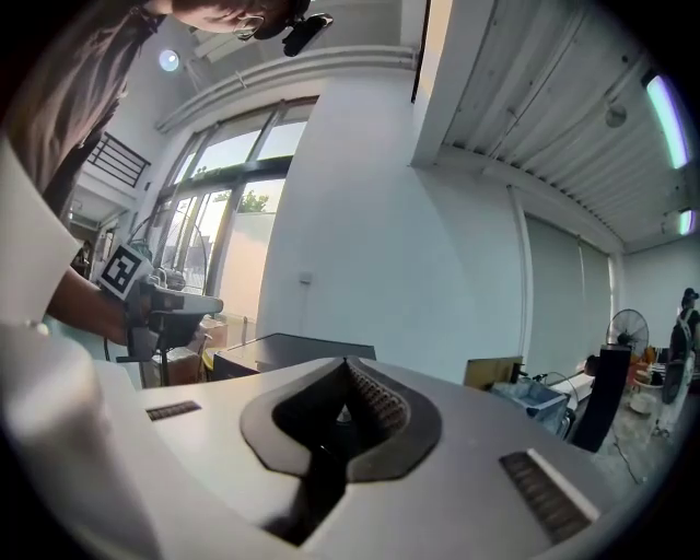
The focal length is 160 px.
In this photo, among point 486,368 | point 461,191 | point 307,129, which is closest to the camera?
point 486,368

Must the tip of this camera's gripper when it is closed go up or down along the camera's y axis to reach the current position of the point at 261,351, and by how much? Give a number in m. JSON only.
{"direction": "down", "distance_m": 0.263}

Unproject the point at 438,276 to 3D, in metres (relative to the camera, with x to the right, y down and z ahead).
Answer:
(0.705, -0.026, 1.226)

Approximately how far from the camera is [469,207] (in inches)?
50.38

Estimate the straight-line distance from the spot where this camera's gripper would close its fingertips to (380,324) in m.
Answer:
1.166

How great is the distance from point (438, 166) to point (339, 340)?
6.096ft

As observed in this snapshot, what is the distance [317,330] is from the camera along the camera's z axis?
4.043ft

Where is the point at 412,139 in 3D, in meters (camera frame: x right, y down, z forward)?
(0.678, -1.501, 1.395)

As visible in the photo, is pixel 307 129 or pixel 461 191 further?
pixel 307 129

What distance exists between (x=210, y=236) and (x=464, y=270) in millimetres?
2893

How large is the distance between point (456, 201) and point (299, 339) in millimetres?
1716

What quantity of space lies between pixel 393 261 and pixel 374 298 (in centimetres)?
31.7

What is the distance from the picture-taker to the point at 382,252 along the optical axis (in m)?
1.274

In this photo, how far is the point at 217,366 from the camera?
47.8cm

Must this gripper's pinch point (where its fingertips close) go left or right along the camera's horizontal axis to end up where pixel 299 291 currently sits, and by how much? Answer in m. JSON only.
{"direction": "left", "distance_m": 0.392}

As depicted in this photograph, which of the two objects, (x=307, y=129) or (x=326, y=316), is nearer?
(x=326, y=316)

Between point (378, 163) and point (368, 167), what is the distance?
0.400 ft

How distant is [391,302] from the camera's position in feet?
4.019

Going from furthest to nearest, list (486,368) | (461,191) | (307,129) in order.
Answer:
(307,129)
(461,191)
(486,368)

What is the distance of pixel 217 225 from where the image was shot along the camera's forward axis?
70.61 inches

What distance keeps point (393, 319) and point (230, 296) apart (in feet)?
5.746

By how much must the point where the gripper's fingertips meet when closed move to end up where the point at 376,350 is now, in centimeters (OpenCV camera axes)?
(21.4, 48.8, 108.3)

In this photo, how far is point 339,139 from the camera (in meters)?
1.450

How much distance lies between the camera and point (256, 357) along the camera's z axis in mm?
573

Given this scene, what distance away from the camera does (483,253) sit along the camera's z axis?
122.5 cm

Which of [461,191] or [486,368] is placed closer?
[486,368]

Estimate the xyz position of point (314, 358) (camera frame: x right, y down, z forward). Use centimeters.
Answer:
(-15.0, 33.6, 65.9)
